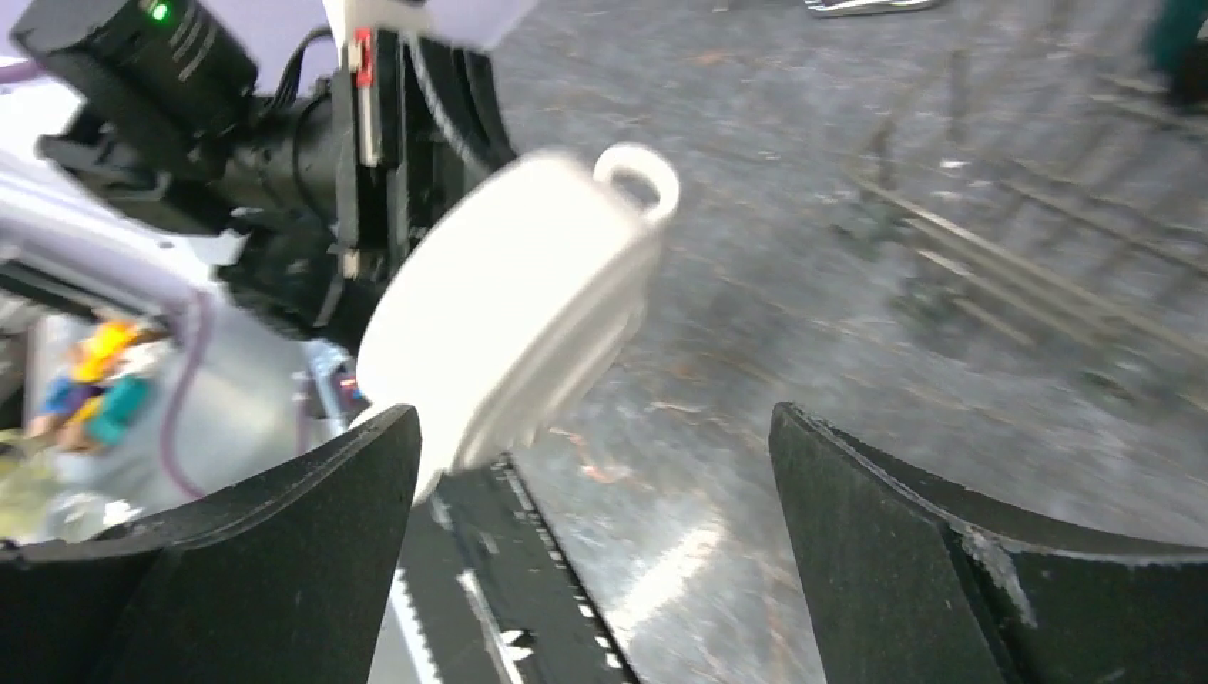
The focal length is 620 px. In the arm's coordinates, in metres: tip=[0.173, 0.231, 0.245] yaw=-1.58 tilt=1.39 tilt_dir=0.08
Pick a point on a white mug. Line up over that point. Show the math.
White mug: at (509, 314)
Where the gripper would land: (796, 550)
Gap right in the picture ≈ -0.021 m
Gap up in the picture ≈ 0.029 m
Picture right, in the arm's axes = (cos(yaw), sin(yaw)) = (cos(-1.58), sin(-1.58)) = (-0.009, -1.000)
Picture up, in the arm's axes = (-sin(yaw), cos(yaw)) = (1.000, -0.009)
Move = gap right × picture right + gap up × picture up = -0.021 × (-0.009, -1.000) + 0.029 × (1.000, -0.009) = (0.029, 0.021) m
New position = tip + move = (0.173, 0.231) + (0.029, 0.021) = (0.202, 0.252) m
Length of the move = √(0.029² + 0.021²) = 0.036 m
Lined up before moving (within 0.02 m)? 0.036 ≥ 0.02, so no
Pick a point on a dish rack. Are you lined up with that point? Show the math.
Dish rack: at (1024, 170)
Where the gripper would land: (796, 550)
Gap right in the picture ≈ 0.163 m
Gap up in the picture ≈ 0.203 m
Picture right, in the arm's axes = (cos(yaw), sin(yaw)) = (cos(-1.58), sin(-1.58)) = (-0.009, -1.000)
Picture up, in the arm's axes = (-sin(yaw), cos(yaw)) = (1.000, -0.009)
Move = gap right × picture right + gap up × picture up = 0.163 × (-0.009, -1.000) + 0.203 × (1.000, -0.009) = (0.202, -0.165) m
New position = tip + move = (0.173, 0.231) + (0.202, -0.165) = (0.375, 0.066) m
Length of the move = √(0.202² + (-0.165)²) = 0.261 m
Lined up (within 0.02 m)? 0.261 ≥ 0.02, so no
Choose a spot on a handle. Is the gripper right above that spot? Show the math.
Handle: at (627, 160)
Where the gripper would land: (796, 550)
Gap right in the picture ≈ -0.003 m
Gap up in the picture ≈ 0.110 m
Picture right, in the arm's axes = (cos(yaw), sin(yaw)) = (cos(-1.58), sin(-1.58)) = (-0.009, -1.000)
Picture up, in the arm's axes = (-sin(yaw), cos(yaw)) = (1.000, -0.009)
Move = gap right × picture right + gap up × picture up = -0.003 × (-0.009, -1.000) + 0.110 × (1.000, -0.009) = (0.110, 0.002) m
New position = tip + move = (0.173, 0.231) + (0.110, 0.002) = (0.283, 0.233) m
Length of the move = √(0.110² + 0.002²) = 0.110 m
Lined up (within 0.02 m)? 0.110 ≥ 0.02, so no
